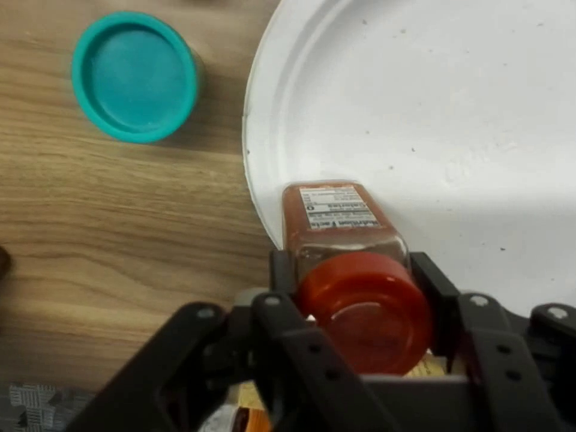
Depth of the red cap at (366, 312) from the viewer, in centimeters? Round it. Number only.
13
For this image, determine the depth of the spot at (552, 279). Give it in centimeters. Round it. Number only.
25
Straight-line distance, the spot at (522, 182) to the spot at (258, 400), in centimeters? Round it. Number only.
17
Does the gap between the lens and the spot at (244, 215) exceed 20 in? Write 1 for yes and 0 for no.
0
